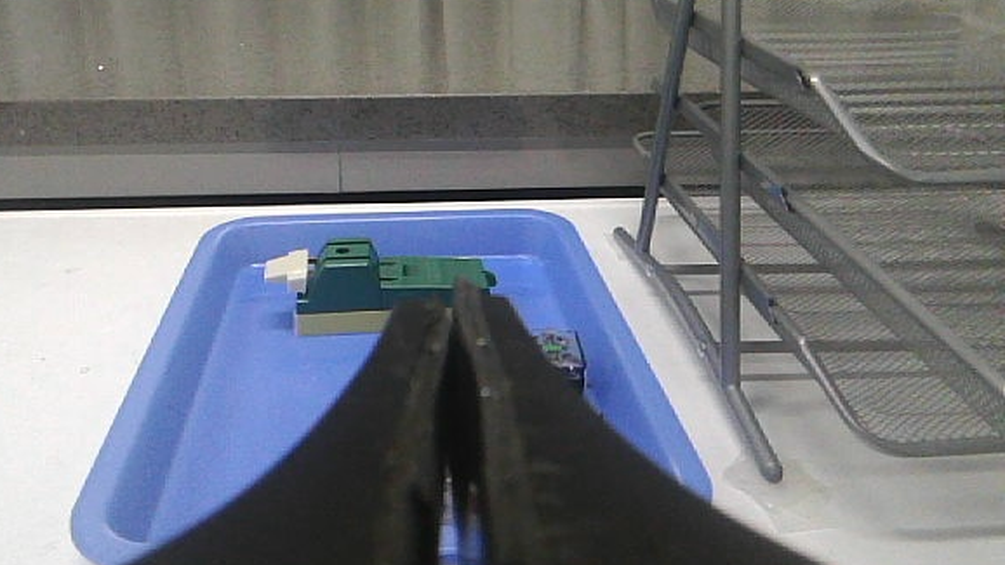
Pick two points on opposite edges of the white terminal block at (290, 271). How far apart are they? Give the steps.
Actual size ≈ 2.8 cm
Opposite edges: (265, 271), (308, 271)
Size in pixels = 308 − 265 = 43 px
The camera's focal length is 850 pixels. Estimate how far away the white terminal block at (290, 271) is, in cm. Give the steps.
Depth = focal length × actual size ÷ size in pixels = 850 × 2.8 ÷ 43 = 55.3 cm
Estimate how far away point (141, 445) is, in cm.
39.5
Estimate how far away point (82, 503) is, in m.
0.351
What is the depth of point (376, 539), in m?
0.063
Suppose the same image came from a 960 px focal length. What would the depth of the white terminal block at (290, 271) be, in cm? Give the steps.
Depth = focal length × actual size ÷ size in pixels = 960 × 2.8 ÷ 43 = 62.5 cm
